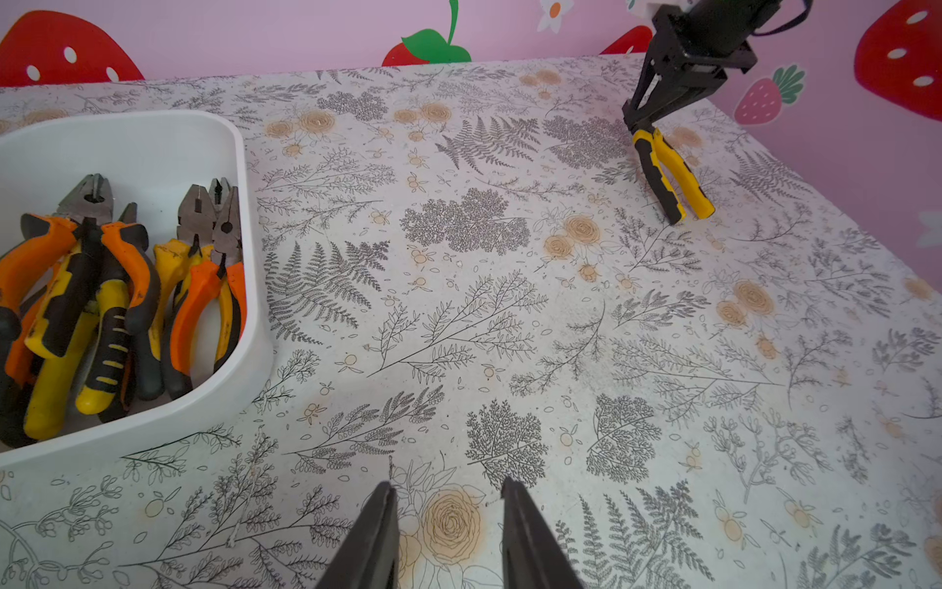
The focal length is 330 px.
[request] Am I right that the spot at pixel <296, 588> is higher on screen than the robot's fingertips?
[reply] No.
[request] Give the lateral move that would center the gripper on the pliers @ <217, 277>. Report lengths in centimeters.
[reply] 17.1 cm left, roughly.
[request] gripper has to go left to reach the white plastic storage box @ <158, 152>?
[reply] yes
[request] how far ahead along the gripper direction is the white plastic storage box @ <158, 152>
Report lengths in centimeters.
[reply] Approximately 24.2 cm.
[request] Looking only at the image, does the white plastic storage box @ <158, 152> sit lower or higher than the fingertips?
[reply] The white plastic storage box @ <158, 152> is higher in the image.
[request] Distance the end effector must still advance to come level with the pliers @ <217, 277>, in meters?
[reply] Still 0.154 m.
